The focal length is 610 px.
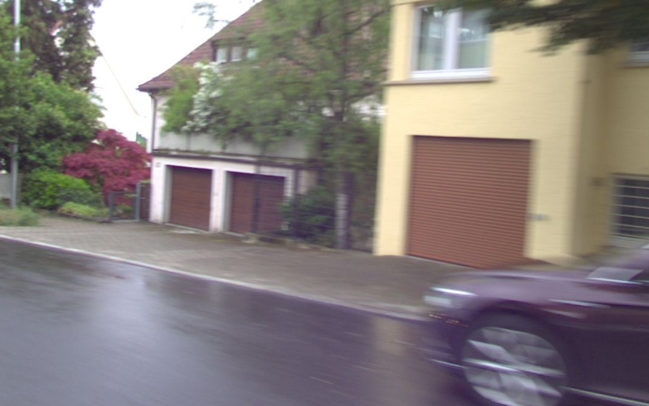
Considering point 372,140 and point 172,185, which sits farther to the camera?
point 172,185

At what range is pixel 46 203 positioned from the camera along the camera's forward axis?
20.8 meters

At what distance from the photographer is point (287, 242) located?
13.9 metres

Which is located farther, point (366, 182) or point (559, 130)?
point (366, 182)

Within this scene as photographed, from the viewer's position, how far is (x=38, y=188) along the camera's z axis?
21212 millimetres

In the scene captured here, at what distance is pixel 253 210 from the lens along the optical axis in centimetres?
1755

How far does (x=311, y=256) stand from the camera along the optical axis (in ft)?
40.2

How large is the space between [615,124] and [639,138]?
0.43 metres

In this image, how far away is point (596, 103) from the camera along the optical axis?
10.4 meters

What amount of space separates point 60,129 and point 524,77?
1821cm

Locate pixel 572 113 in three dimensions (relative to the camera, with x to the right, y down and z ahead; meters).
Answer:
(3.91, -1.38, 9.97)

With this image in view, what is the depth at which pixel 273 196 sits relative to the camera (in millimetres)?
17095

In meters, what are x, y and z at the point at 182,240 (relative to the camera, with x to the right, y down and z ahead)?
(-3.59, 0.90, 15.12)

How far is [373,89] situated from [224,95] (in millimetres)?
3752

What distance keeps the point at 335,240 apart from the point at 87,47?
17.9 m

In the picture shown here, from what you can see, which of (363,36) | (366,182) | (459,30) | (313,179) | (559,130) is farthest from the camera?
(366,182)

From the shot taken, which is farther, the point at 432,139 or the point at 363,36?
the point at 363,36

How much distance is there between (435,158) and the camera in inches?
459

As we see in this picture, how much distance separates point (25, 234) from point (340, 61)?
8.42 m

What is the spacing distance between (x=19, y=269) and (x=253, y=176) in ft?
34.9

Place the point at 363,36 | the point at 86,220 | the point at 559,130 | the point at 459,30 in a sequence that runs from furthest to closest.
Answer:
1. the point at 86,220
2. the point at 363,36
3. the point at 459,30
4. the point at 559,130

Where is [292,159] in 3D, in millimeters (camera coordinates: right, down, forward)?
(-878, -1135, 16104)

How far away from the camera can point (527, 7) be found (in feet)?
21.7
